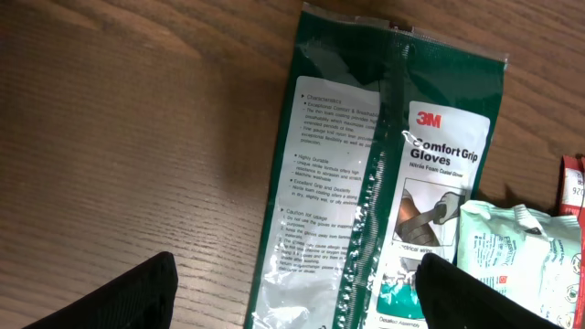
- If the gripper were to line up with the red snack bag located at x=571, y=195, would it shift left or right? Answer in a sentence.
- In this image, the red snack bag located at x=571, y=195 sits on the gripper's right.
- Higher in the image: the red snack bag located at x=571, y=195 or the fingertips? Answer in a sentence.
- The red snack bag located at x=571, y=195 is higher in the image.
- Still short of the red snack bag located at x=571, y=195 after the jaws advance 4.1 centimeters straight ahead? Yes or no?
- Yes.
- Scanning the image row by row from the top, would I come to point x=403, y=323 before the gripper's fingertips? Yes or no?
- No.
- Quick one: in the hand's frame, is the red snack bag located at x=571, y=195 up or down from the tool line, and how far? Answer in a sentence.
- For the arm to point straight at the red snack bag located at x=571, y=195, its up/down shift in the gripper's own frame is 3.5 centimeters down.
